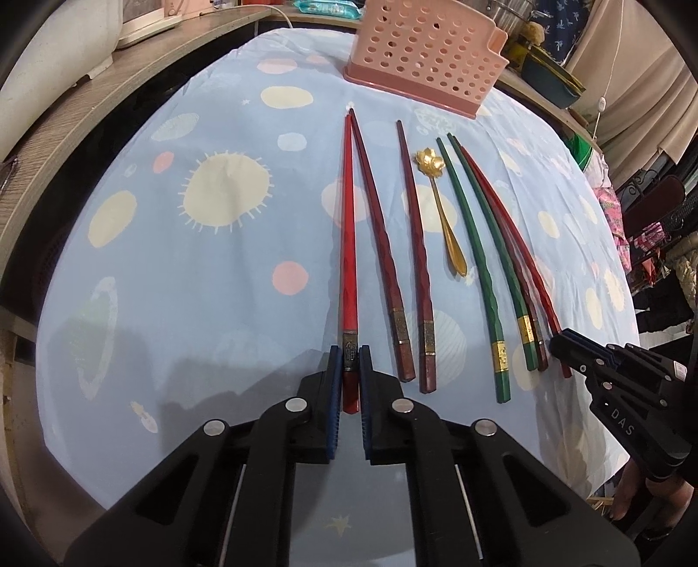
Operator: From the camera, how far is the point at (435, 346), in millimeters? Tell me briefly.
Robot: In camera coordinates, the point at (435, 346) has a depth of 145 mm.
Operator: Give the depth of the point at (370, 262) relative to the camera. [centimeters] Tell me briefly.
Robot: From the lens, the point at (370, 262) is about 15.7 cm away.
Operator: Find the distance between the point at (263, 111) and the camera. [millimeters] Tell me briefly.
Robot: The camera sees the point at (263, 111) at a depth of 197 mm.
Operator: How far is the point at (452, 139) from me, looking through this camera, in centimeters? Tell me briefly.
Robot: The point at (452, 139) appears at a camera distance of 23.6 cm.
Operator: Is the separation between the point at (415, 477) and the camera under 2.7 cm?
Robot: No
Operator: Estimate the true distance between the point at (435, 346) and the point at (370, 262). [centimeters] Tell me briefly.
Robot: From the point at (435, 346) to the point at (370, 262) it is 6.2 cm.
